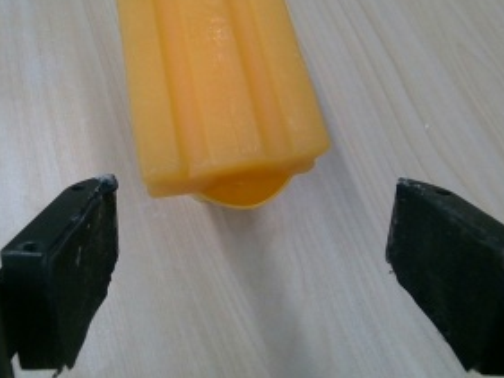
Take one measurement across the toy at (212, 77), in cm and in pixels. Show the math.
Actual size ≈ 7.1 cm
Endpoints: (127, 89), (305, 66)
Size in pixels = √((305 - 127)² + (89 - 66)²) = 179 px
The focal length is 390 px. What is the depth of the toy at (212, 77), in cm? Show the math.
Depth = focal length × actual size / size in pixels = 390 × 7.1 / 179 = 15.5 cm
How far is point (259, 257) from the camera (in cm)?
21.5
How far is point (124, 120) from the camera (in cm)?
24.1
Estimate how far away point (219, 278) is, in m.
0.210
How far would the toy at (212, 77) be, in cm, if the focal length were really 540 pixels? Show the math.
Depth = focal length × actual size / size in pixels = 540 × 7.1 / 179 = 21.4 cm
